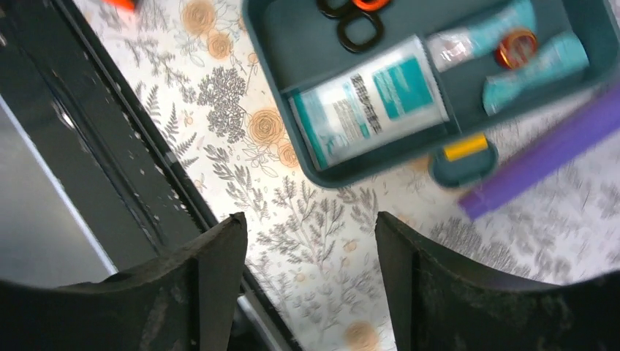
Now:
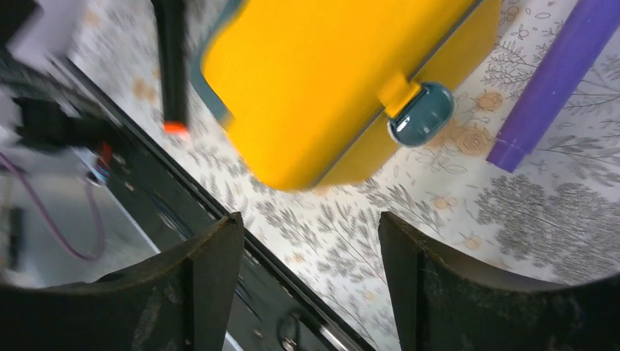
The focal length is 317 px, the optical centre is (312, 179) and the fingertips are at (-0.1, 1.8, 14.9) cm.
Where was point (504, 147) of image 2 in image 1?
[479, 200]
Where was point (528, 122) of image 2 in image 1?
[506, 190]
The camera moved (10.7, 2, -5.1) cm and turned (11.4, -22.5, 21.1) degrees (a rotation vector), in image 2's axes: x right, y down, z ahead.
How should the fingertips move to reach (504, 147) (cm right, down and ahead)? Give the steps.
Match in image 1: (479, 200)
Lens distortion: small
With the camera's turn undone = (479, 200) rotated by (-11.4, 22.5, -21.1) degrees = (704, 168)
Parallax in x = 704 - 504 = 200 px
Pixels from centre = 704 - 312 = 392 px
Depth = (focal length × move right - pixels from centre × move ahead) / parallax = (317 × 10.7 - 392 × (-5.1)) / 200 = (3391.9 - (-1999.2)) / 200 = 5391.1 / 200 = 27.0 cm
Right of the camera = (x - centre x) × depth / focal length = (504 - 312) × 27.0 / 317 = 16.4 cm
Down from the camera = (y - centre y) × depth / focal length = (147 - 179) × 27.0 / 317 = -2.7 cm
From the fingertips = (right, down, depth) - fingertips = (16.4, -2.7, 27.0) - (-0.1, 1.8, 14.9) = (16.5, -4.5, 12.1) cm
Is that point where the fingertips would close? no
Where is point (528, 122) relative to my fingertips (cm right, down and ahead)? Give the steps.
Match in image 1: (506, 190)
Lens distortion: small
With the camera's turn undone = (506, 190) rotated by (-11.4, 22.5, -21.1) degrees = (745, 139)
Parallax in x = 745 - 528 = 217 px
Pixels from centre = 745 - 312 = 433 px
Depth = (focal length × move right - pixels from centre × move ahead) / parallax = (317 × 10.7 - 433 × (-5.1)) / 217 = (3391.9 - (-2208.3)) / 217 = 5600.2 / 217 = 25.8 cm
Right of the camera ≈ 17.8 cm
Down from the camera ≈ -4.7 cm
From the fingertips = (right, down, depth) - fingertips = (17.8, -4.7, 25.8) - (-0.1, 1.8, 14.9) = (17.9, -6.5, 10.9) cm
Is that point where the fingertips would close? no
